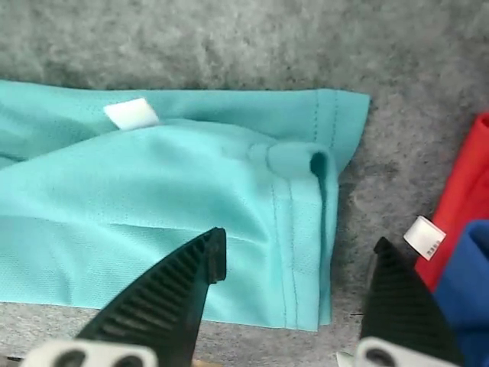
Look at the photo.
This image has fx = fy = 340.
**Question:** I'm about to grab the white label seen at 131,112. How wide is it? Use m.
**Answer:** 0.011 m

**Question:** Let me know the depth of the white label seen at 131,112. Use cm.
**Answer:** 12.9 cm

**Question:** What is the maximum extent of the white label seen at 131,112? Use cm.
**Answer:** 1.7 cm

